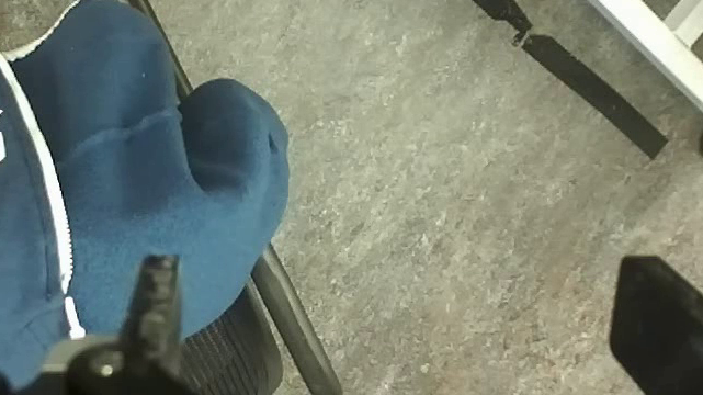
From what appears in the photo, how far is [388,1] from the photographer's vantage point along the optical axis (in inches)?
54.45

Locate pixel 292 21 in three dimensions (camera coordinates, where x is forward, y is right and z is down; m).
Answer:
(1.339, -0.100, -0.295)

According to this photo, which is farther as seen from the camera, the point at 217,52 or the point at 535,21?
the point at 535,21

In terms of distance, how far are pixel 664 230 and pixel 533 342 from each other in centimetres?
35.6

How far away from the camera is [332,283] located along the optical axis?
155.9 cm

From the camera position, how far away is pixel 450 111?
1503 mm

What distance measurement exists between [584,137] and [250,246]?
4.189 feet

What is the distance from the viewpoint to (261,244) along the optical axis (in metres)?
0.484

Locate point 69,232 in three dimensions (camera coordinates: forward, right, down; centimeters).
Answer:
(37.0, -13.4, 1.7)

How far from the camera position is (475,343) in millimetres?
1736

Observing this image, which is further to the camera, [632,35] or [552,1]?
[552,1]

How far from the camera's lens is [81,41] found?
536mm

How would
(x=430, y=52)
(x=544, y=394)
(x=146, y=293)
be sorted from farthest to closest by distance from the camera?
(x=544, y=394), (x=430, y=52), (x=146, y=293)

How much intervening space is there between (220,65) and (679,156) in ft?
3.176

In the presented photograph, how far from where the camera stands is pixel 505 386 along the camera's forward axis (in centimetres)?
181.1

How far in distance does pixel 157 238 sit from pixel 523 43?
47.45 inches

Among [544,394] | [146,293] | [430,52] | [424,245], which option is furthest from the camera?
[544,394]

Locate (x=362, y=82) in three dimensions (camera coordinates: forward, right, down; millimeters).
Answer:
(1423, 17, -202)

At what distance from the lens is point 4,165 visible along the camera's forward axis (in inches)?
15.39

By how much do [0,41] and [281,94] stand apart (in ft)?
1.540

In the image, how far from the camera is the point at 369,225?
1.537 m

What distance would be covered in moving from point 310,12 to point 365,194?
1.178ft

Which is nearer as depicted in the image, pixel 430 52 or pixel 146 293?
pixel 146 293
